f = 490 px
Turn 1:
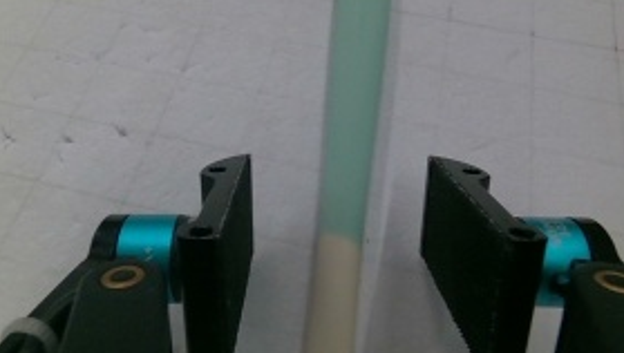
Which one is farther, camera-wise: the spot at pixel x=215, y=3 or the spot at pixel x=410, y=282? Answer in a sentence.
The spot at pixel x=215, y=3 sits farther back.

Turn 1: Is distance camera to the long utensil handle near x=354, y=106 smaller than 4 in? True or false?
false

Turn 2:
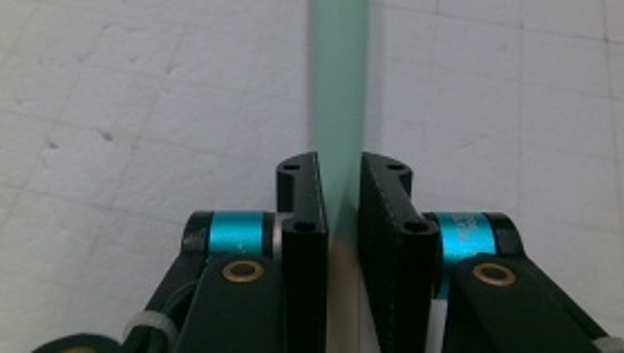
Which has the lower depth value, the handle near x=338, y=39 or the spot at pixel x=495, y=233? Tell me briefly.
The spot at pixel x=495, y=233, I think.

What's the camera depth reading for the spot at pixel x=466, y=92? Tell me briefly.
Around 5.2 in.

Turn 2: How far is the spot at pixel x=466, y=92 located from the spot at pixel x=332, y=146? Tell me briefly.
About 1.9 in apart.

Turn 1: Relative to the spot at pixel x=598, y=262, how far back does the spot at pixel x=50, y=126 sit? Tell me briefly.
Looks like 2.1 in.

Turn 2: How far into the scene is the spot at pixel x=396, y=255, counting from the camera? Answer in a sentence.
The depth is 2.9 in.

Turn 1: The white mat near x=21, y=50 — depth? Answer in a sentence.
That's 5.4 in.

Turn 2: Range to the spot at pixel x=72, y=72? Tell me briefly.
Roughly 5.2 in from the viewpoint.

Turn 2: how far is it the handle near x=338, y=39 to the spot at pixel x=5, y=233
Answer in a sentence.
That's roughly 3.8 in.

